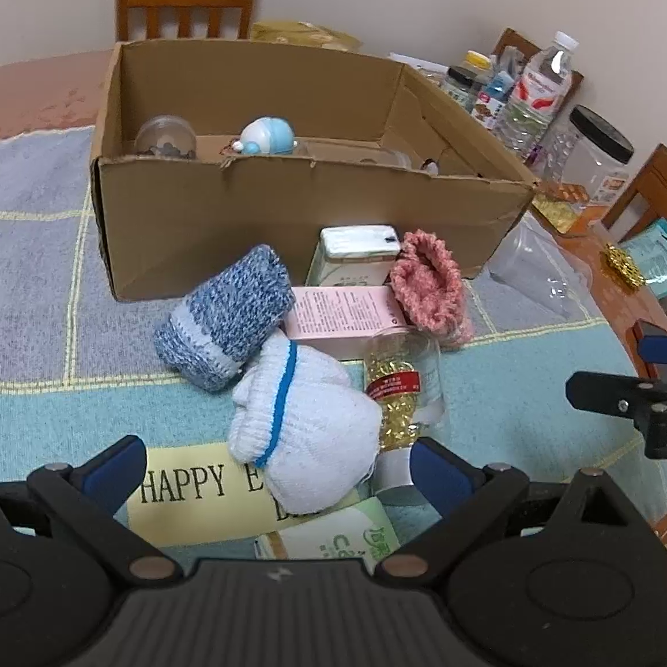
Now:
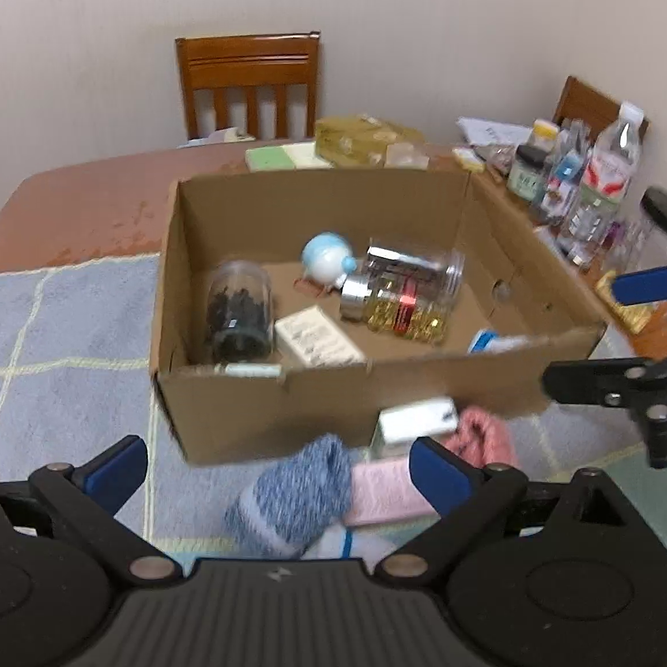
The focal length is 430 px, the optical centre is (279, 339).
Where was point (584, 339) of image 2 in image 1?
[515, 190]
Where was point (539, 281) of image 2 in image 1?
[469, 153]
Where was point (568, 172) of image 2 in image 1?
[498, 89]
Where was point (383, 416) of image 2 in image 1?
[325, 234]
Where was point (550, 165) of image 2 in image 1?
[481, 83]
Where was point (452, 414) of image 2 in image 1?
[395, 239]
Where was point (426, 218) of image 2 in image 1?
[358, 102]
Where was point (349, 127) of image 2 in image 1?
[285, 28]
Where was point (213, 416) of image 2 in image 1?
[149, 219]
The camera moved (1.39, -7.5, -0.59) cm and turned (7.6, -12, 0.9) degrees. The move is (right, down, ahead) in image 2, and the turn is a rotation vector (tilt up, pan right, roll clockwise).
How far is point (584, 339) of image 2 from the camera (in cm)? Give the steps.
Match in image 1: (515, 190)
Lens distortion: too large to triangulate
Depth ≈ 23.2 cm
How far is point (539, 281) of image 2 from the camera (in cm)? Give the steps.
Match in image 1: (469, 153)
Lens distortion: too large to triangulate
Depth ≈ 30.2 cm
